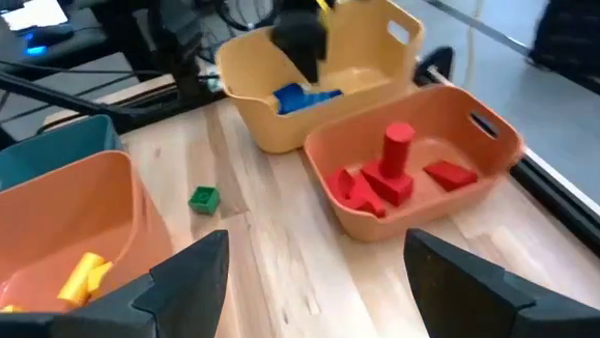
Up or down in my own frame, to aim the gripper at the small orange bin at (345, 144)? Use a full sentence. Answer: For pointing at the small orange bin at (345, 144), the required vertical shift in the gripper frame is down.
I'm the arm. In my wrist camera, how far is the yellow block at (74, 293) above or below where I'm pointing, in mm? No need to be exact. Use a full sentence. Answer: Viewed through the wrist-mounted camera, the yellow block at (74, 293) is displaced vertically from the gripper's boresight by 195 mm down.
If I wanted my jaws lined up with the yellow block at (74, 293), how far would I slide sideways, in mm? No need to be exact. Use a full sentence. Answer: The left/right displacement of the yellow block at (74, 293) relative to the tool tip is 253 mm left.
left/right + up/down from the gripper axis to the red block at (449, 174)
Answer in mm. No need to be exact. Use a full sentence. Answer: To line the gripper up with the red block at (449, 174) in its own frame, it should move 189 mm right and 69 mm down.
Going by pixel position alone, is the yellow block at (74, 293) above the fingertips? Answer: No.
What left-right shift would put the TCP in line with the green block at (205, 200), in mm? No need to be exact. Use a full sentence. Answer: With respect to the gripper tips, the lateral displacement of the green block at (205, 200) is 114 mm left.
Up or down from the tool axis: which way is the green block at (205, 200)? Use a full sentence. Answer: In the gripper frame, the vertical direction toward the green block at (205, 200) is down.
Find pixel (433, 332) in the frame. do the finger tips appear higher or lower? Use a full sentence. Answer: In the frame, the finger tips appear higher than pixel (433, 332).
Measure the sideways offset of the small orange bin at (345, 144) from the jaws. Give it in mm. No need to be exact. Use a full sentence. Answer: Measured left/right from the fingertips, the small orange bin at (345, 144) sits 71 mm right.
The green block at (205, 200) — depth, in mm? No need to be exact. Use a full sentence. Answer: The camera depth at the green block at (205, 200) is 458 mm.
